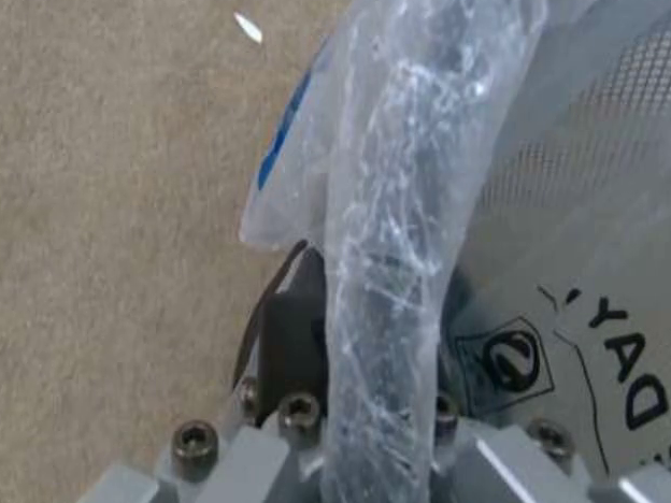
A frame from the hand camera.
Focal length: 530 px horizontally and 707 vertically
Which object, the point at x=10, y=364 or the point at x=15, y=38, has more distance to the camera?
The farther one is the point at x=15, y=38.
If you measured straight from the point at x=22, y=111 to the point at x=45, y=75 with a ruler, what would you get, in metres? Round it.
It's about 0.03 m.
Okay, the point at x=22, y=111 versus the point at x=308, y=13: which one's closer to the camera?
The point at x=22, y=111, by the look of it.
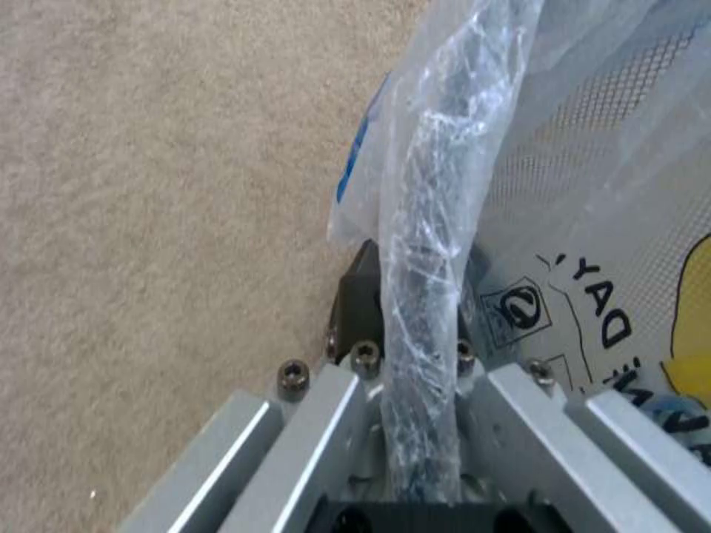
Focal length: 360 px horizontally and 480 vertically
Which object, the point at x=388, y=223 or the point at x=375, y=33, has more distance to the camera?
The farther one is the point at x=375, y=33.
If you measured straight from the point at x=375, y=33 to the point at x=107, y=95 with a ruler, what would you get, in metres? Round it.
It's about 0.27 m.
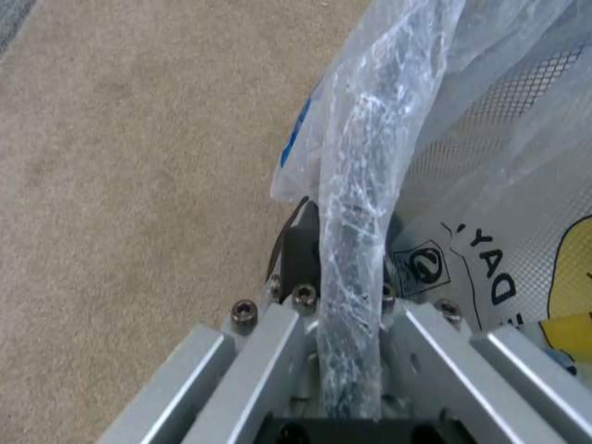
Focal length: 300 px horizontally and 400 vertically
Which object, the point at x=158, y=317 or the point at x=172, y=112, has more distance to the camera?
The farther one is the point at x=172, y=112.
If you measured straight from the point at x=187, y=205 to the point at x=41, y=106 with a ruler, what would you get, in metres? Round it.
It's about 0.26 m.
